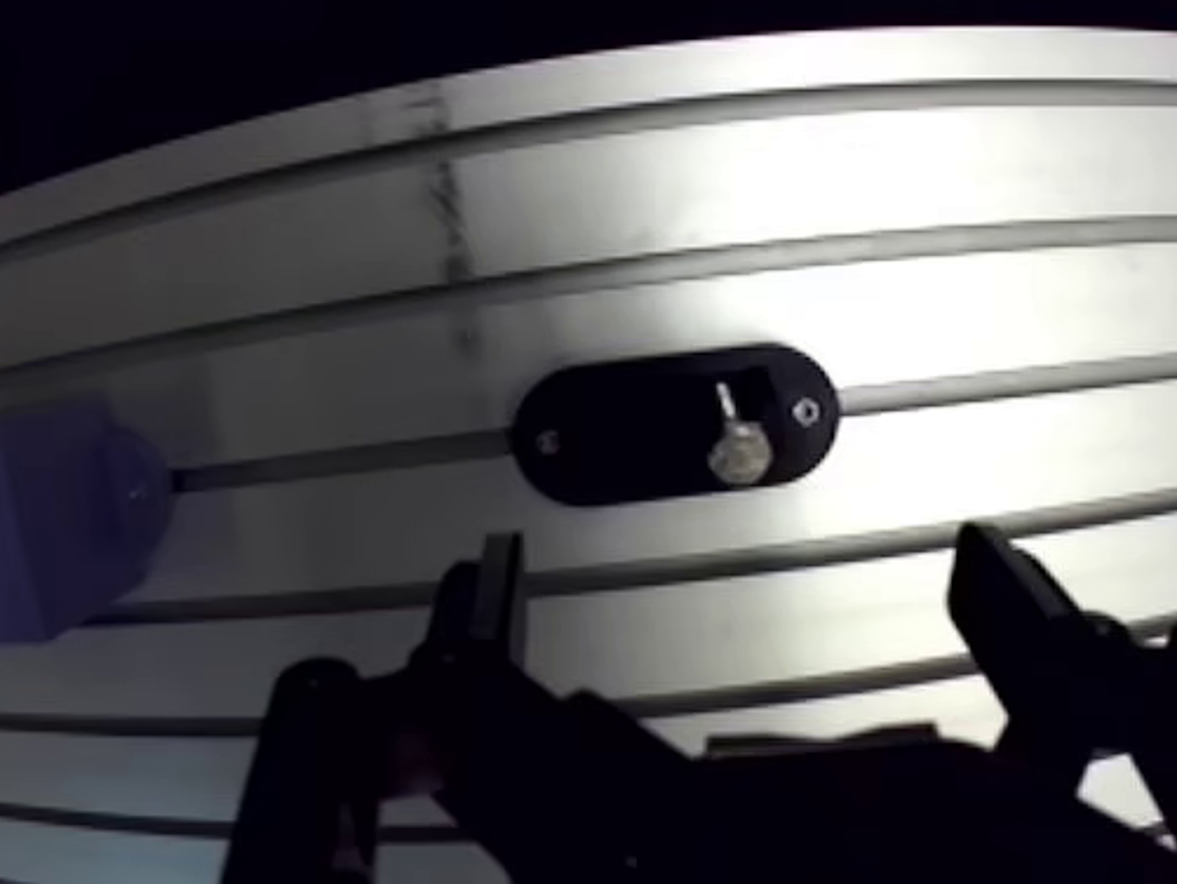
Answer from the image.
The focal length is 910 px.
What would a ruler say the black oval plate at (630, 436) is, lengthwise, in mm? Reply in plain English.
Tip to tip, the black oval plate at (630, 436) measures about 106 mm.
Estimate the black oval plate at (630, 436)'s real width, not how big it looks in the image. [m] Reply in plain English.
To fit around the black oval plate at (630, 436), the fingers should spread 0.044 m.
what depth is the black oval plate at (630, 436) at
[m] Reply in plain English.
Along the camera's viewing axis, the black oval plate at (630, 436) is 0.275 m out.
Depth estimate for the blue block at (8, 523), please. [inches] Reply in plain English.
The z-distance from the camera to the blue block at (8, 523) is 9.6 in.
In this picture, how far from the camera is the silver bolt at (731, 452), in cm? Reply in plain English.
The silver bolt at (731, 452) has a depth from the camera of 24.0 cm.
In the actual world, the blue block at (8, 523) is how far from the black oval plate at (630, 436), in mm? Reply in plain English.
Between the blue block at (8, 523) and the black oval plate at (630, 436), the distance is 201 mm.
